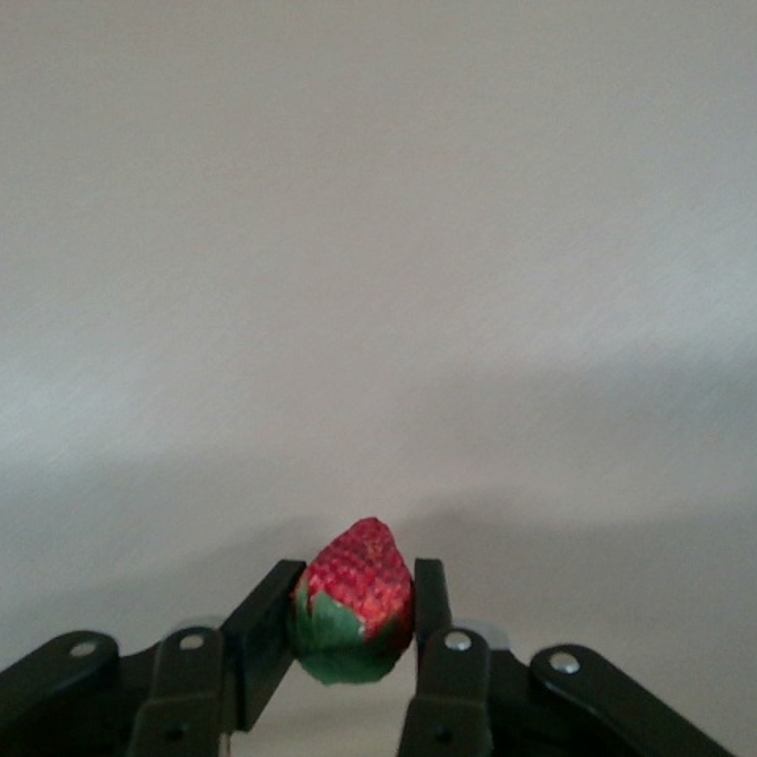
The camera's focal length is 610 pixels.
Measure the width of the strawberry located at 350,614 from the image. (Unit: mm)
Approx. 28 millimetres

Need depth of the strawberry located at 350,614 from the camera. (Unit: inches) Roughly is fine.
Approx. 5 inches

